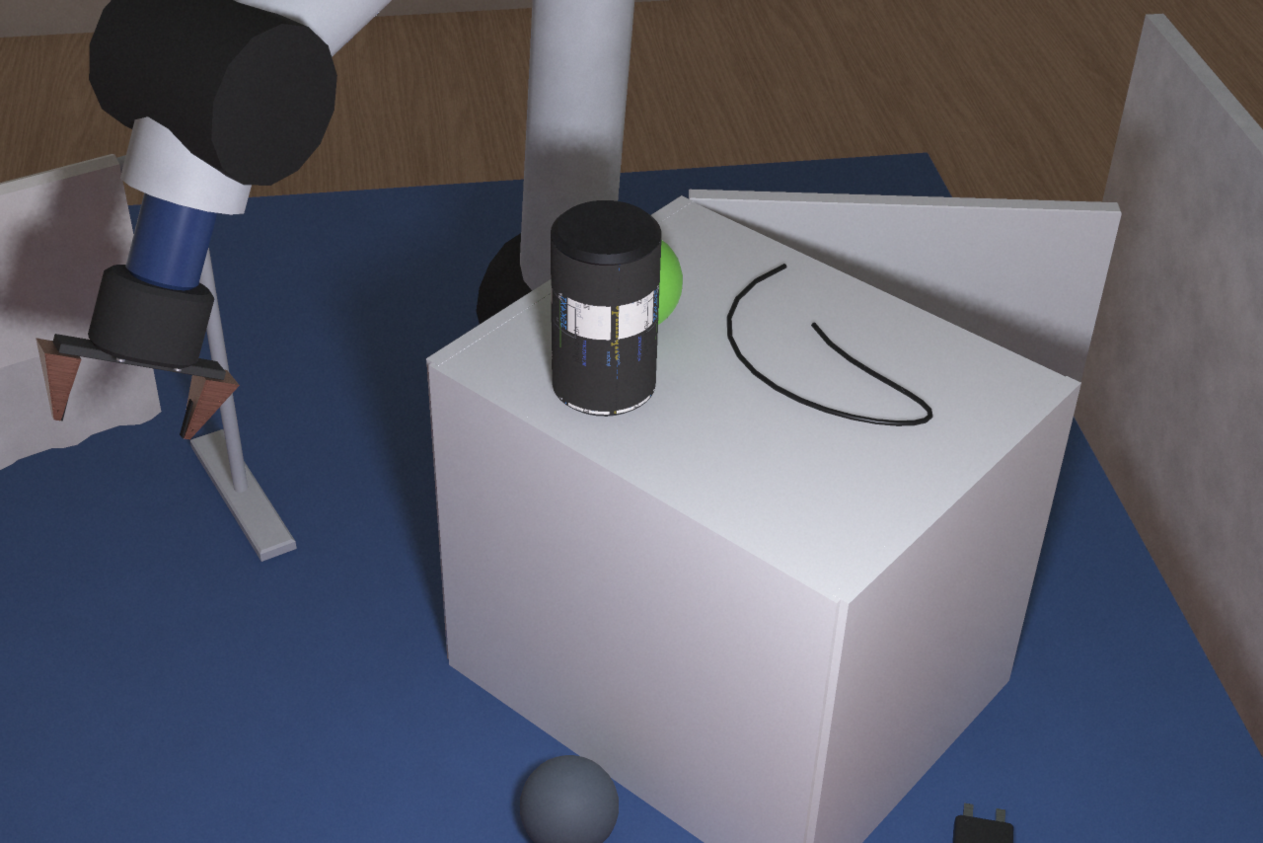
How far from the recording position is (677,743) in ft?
3.730

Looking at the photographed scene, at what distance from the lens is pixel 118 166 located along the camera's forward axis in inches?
46.80

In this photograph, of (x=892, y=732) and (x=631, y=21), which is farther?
(x=631, y=21)

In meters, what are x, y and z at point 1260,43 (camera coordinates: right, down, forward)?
(1.434, -0.860, 3.922)

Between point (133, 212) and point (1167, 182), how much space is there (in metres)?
1.074

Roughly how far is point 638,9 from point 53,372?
3151mm

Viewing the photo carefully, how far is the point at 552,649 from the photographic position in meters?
1.184

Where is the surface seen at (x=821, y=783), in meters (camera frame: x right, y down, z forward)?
(0.117, 0.222, 1.056)

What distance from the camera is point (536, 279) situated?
1.342 metres

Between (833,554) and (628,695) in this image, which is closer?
(833,554)

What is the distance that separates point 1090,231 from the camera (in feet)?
4.200

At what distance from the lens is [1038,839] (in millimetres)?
1184

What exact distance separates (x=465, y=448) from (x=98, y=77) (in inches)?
12.85

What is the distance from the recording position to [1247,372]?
5.493ft

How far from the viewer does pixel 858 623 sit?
3.220ft

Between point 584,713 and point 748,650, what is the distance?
205 mm

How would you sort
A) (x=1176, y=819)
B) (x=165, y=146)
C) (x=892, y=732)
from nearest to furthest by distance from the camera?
(x=165, y=146) < (x=892, y=732) < (x=1176, y=819)
